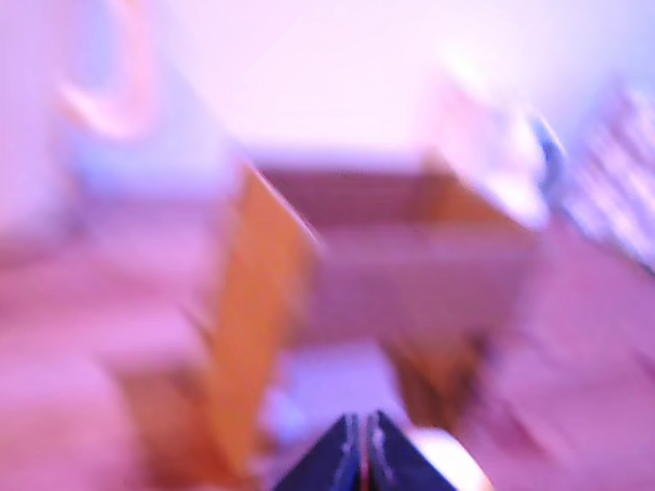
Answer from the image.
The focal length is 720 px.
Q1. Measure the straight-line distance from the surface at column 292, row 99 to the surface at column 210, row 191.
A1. about 13.2 cm

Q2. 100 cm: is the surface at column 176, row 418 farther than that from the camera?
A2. no

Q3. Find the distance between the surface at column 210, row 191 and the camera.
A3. about 79.0 cm

